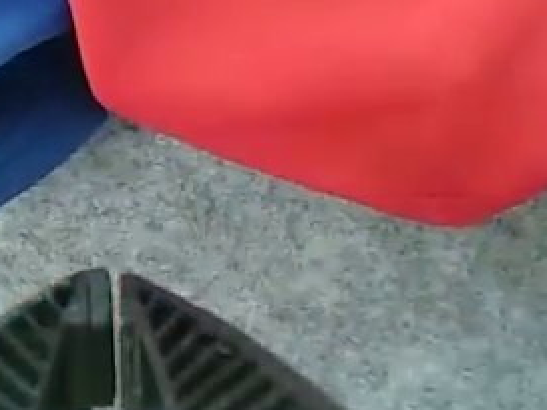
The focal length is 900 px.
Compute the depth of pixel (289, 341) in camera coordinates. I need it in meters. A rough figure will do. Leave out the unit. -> 0.24
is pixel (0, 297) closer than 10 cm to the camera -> no
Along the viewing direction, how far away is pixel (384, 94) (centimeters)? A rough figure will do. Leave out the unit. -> 16
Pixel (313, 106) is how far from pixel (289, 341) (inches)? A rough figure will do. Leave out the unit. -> 4
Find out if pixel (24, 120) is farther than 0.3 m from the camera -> no
